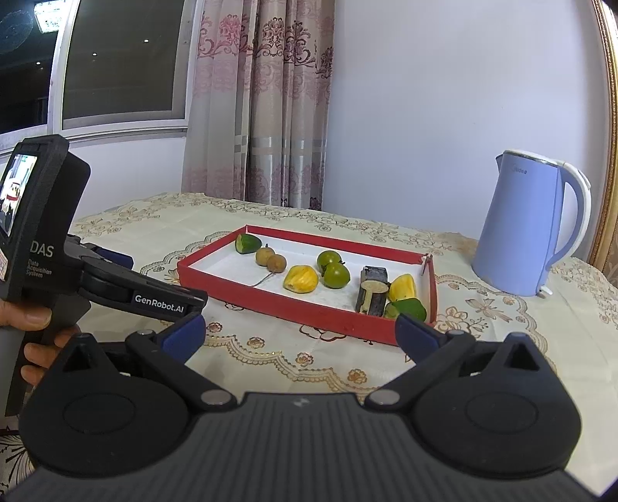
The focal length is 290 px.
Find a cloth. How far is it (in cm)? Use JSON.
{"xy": [250, 351], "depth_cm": 26.6}
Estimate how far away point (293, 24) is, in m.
0.981
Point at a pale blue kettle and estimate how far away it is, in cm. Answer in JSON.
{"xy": [516, 255], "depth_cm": 37.3}
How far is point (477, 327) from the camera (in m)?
0.297
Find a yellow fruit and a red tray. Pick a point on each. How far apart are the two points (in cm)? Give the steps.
Yellow fruit: pixel (301, 279), depth: about 35.8 cm
Red tray: pixel (241, 274), depth: about 40.5 cm
Gap in the image plane: about 8.5 cm
Depth gap = 40.5 - 35.8 = 4.7 cm
Total distance = sqrt(gap in the image plane^2 + depth gap^2) = sqrt(8.5^2 + 4.7^2) = 9.7 cm
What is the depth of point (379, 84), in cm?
113.4
